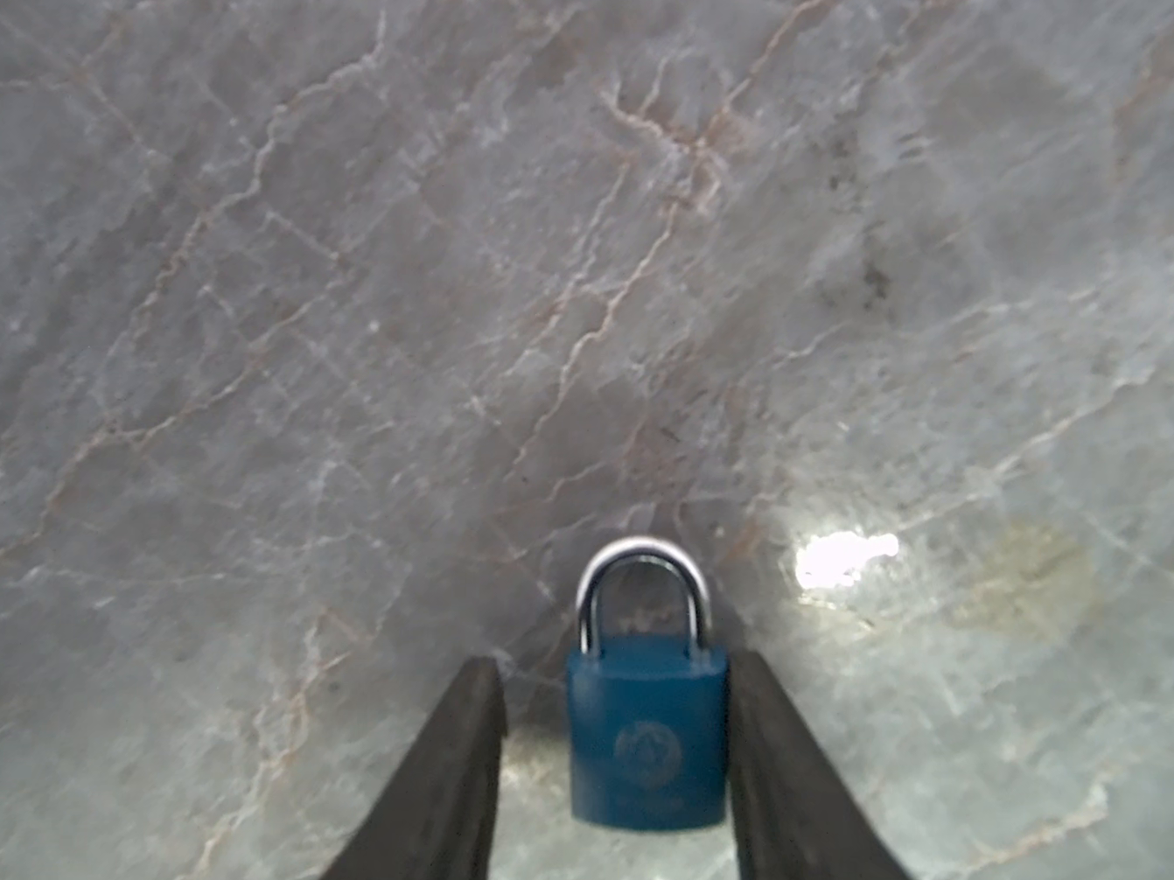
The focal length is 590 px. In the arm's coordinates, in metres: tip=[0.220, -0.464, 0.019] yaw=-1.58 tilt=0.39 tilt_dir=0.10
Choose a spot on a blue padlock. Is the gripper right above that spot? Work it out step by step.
Blue padlock: pixel (646, 736)
Where the gripper would land: (597, 699)
Gap right in the picture ≈ 0.007 m
Gap up in the picture ≈ -0.001 m
Picture right, in the arm's axes = (cos(yaw), sin(yaw)) = (cos(-1.58), sin(-1.58)) = (-0.009, -1.000)
Picture up, in the arm's axes = (-sin(yaw), cos(yaw)) = (1.000, -0.009)
Move = gap right · picture right + gap up · picture up = 0.007 · (-0.009, -1.000) + (-0.001) · (1.000, -0.009) = (-0.001, -0.007) m
Target = tip + move = (0.220, -0.464) + (-0.001, -0.007) = (0.219, -0.471) m
Length of the move = √((-0.001)² + (-0.007)²) = 0.007 m
Lined up (within 0.02 m)? 0.007 < 0.02, so yes
